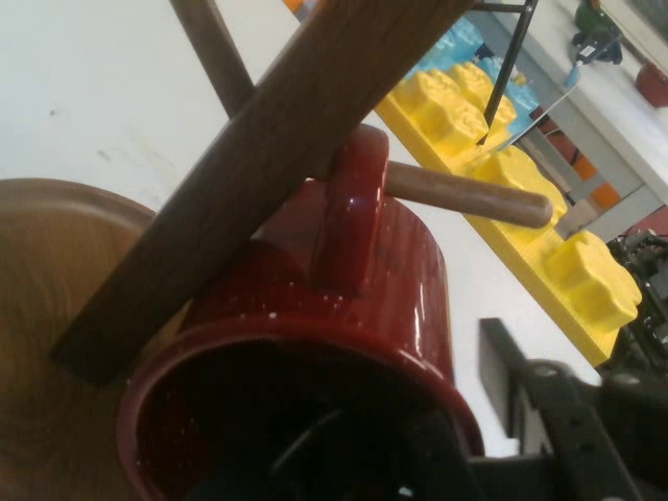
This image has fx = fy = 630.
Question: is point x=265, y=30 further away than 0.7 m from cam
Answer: no

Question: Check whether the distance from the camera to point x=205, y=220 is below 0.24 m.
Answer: yes

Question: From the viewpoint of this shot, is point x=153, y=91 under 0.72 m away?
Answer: yes

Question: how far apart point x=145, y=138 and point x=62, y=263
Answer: 0.115 m

